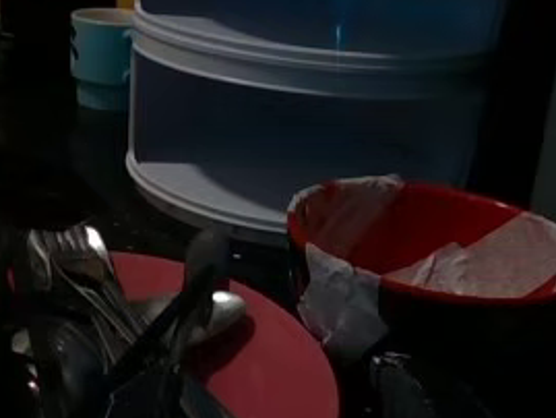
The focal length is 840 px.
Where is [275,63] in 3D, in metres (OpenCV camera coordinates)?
(-0.002, -0.081, 0.470)

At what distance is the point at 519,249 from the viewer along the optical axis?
0.405m

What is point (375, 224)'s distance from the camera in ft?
1.403

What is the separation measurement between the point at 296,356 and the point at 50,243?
12.6 centimetres

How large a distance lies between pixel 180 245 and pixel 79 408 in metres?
0.207

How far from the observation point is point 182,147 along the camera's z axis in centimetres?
58.7

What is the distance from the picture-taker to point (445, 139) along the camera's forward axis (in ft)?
1.834

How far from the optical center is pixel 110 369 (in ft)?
1.066

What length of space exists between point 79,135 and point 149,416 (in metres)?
0.603

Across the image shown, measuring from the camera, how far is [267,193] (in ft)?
1.781

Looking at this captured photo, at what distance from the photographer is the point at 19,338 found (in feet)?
1.067

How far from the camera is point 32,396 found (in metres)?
0.304

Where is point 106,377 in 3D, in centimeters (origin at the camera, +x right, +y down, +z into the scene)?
(-6.6, 6.4, 31.5)

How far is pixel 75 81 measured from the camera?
794 millimetres

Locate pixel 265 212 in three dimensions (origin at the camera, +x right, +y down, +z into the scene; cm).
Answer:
(-0.8, 0.1, 51.5)

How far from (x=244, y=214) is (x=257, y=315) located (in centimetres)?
14.0
